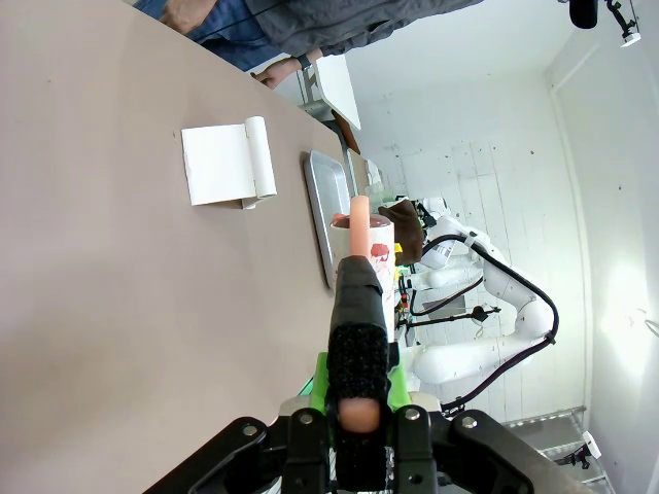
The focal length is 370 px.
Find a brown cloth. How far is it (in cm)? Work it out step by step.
Position in the image: (408, 232)
Edge pixels: (395, 204), (414, 261)
Size in the image = √((414 - 395)² + (261 - 204)²) = 60 px
Real size ≈ 15.2 cm
Depth = focal length · real size / size in the image = 370 · 15.2 / 60 = 93.7 cm
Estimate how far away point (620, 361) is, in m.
2.49
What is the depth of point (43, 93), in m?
0.24
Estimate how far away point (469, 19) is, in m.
2.31
